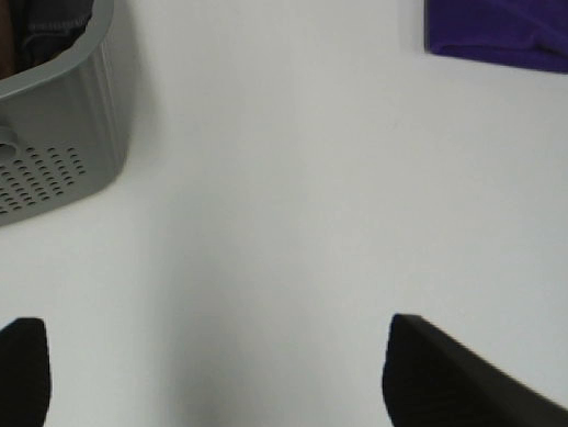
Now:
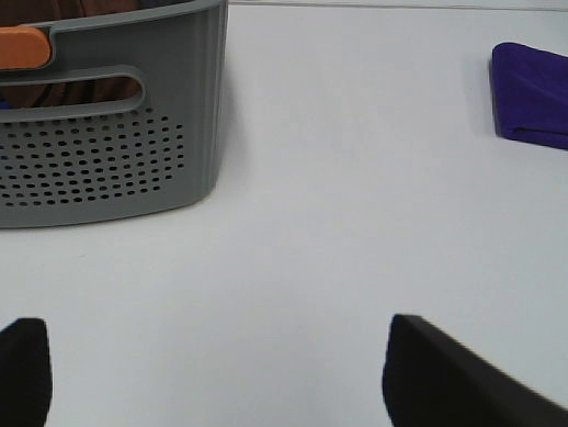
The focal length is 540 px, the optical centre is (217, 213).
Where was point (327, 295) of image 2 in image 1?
[252, 278]
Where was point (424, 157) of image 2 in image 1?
[349, 92]
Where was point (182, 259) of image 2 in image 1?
[102, 255]
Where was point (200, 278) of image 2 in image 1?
[123, 275]
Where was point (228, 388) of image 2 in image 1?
[163, 391]
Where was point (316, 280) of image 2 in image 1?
[240, 262]
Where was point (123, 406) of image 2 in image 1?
[64, 426]
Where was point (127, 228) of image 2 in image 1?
[37, 224]
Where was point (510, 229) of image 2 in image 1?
[430, 176]
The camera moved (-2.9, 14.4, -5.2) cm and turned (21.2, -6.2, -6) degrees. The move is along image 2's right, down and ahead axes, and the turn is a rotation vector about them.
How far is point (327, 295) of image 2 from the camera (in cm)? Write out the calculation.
In image 1: (252, 278)
Lens distortion: small
Corrected for the turn = (252, 278) rotated by (-21.2, 6.2, 6) degrees = (301, 511)
Shift in y = 511 - 295 = 216 px
Pixels from centre = 511 - 213 = 298 px
Depth = (focal length × move down - pixels from centre × move ahead) / shift = (540 × 14.4 - 298 × (-5.2)) / 216 = (7776 - (-1549.6)) / 216 = 9325.6 / 216 = 43.2 cm
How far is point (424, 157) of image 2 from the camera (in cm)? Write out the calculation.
In image 1: (349, 92)
Lens distortion: small
Corrected for the turn = (349, 92) rotated by (-21.2, 6.2, 6) degrees = (414, 312)
Shift in y = 312 - 157 = 155 px
Pixels from centre = 312 - 213 = 99 px
Depth = (focal length × move down - pixels from centre × move ahead) / shift = (540 × 14.4 - 99 × (-5.2)) / 155 = (7776 - (-514.8)) / 155 = 8290.8 / 155 = 53.5 cm
